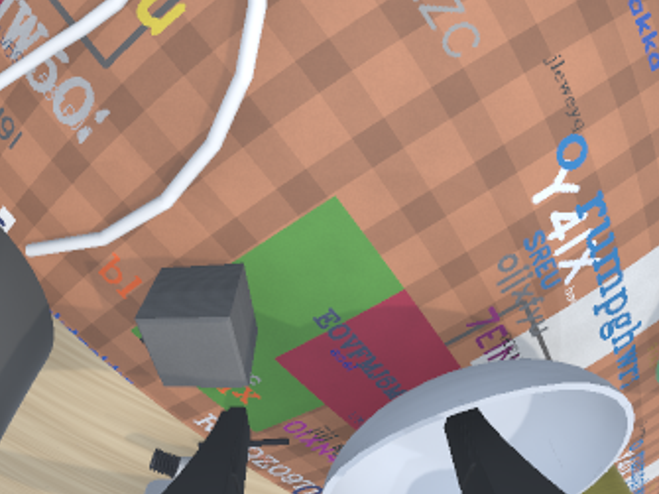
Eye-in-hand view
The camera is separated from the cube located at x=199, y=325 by eleven centimetres.
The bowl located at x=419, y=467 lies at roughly eighteen centimetres from the camera.
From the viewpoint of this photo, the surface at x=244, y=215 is twelve centimetres away.
